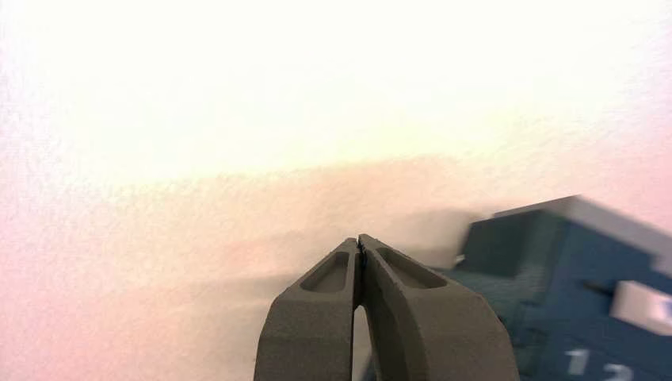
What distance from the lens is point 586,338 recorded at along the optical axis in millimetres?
128

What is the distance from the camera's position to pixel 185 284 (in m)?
0.210

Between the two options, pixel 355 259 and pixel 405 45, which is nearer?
pixel 355 259

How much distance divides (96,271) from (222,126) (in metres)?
0.119

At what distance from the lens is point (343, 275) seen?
3.92 inches

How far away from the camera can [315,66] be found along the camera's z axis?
0.764 feet

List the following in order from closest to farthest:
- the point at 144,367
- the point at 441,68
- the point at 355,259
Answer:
the point at 355,259
the point at 144,367
the point at 441,68

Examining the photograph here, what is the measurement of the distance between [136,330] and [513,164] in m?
0.258

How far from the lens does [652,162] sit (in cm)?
22.4

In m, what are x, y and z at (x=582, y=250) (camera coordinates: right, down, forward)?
(0.095, 0.022, 0.131)

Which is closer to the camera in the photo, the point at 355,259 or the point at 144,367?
the point at 355,259

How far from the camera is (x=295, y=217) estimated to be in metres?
0.216

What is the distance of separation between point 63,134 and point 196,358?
16.9 centimetres

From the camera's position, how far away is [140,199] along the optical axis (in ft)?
0.714

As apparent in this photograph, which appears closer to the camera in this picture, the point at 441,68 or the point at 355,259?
the point at 355,259

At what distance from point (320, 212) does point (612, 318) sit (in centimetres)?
14.9

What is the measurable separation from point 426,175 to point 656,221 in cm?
15.1

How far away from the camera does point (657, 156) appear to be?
0.225 meters

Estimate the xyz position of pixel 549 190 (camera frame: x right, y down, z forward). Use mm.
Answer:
(139, -2, 221)

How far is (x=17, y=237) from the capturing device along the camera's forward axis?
8.42 inches

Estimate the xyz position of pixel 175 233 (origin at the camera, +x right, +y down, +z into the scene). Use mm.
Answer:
(-100, 25, 214)

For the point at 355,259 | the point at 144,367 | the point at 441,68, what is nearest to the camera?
the point at 355,259

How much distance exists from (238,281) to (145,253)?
0.202 ft
